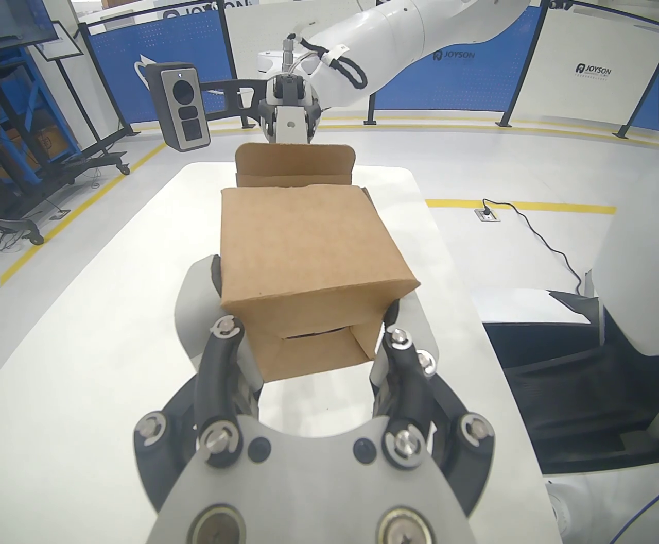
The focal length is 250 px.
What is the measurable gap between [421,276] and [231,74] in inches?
124.91

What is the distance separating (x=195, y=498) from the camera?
4.9cm

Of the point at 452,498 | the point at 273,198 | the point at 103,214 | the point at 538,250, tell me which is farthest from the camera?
the point at 103,214

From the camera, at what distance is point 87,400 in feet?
0.80

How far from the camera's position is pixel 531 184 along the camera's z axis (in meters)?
1.73

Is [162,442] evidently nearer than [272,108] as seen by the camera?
Yes

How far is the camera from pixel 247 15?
210.9 centimetres

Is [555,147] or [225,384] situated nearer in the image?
[225,384]

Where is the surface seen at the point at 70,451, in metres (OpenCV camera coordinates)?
(-0.230, 0.165, 0.208)

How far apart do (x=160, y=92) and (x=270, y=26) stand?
2.97 metres

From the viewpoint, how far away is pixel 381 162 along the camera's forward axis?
208.7cm

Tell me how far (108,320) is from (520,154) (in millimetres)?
2988

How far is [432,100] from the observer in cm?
256.3

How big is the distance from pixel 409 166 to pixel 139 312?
2.19m

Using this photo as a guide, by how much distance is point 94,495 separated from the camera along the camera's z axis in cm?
18.5

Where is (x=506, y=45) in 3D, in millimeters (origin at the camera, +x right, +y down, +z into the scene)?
(1834, -2206, 2111)

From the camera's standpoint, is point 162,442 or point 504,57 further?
point 504,57

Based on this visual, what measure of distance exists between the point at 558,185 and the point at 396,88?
5.910 feet

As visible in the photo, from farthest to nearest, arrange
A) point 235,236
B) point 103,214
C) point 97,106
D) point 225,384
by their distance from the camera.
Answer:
1. point 97,106
2. point 103,214
3. point 235,236
4. point 225,384

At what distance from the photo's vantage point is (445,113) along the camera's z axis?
2642 mm

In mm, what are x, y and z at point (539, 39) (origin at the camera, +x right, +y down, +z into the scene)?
(2144, -2259, 2032)

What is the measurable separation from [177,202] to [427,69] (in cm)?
301.4

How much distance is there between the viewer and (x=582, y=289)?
3.546 feet
